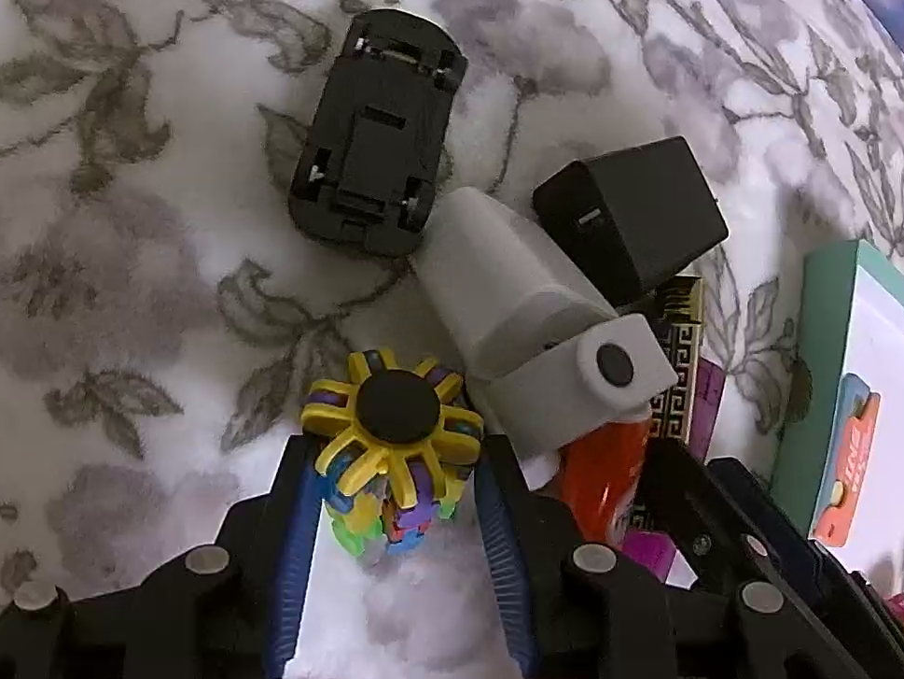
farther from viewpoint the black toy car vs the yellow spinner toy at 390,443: the black toy car
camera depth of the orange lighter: 12.7 centimetres
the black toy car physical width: 3.5 centimetres
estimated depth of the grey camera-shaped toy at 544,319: 12.1 centimetres
